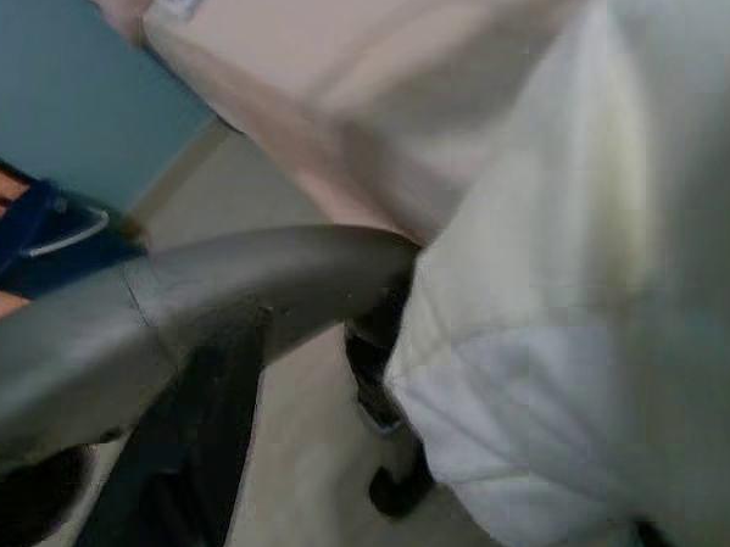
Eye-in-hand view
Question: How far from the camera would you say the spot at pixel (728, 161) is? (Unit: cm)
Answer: 9.1 centimeters.

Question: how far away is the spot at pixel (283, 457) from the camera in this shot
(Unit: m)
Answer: The depth is 0.901 meters.

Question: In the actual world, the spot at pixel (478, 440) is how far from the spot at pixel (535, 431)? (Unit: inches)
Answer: About 0.8 inches.

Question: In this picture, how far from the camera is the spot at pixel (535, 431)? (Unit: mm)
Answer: About 88 millimeters from the camera.

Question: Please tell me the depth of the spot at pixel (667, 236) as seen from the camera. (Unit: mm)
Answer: It's roughly 90 millimeters from the lens.

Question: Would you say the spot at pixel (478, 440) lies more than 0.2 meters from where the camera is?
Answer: no

